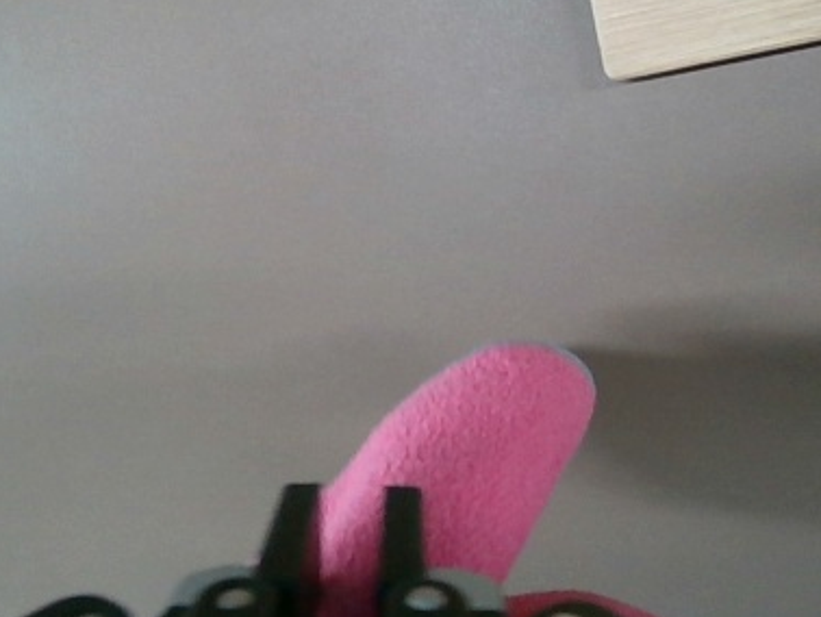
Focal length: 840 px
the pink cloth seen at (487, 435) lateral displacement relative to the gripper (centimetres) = right 2.8
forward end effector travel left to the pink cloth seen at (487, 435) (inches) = 0.7
